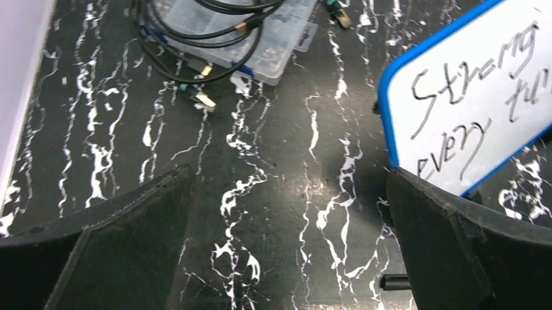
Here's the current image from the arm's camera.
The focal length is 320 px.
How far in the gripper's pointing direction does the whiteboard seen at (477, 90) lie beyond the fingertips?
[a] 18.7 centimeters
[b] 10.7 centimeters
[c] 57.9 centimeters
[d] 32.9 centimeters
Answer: b
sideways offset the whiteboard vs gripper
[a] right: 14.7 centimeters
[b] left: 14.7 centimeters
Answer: a
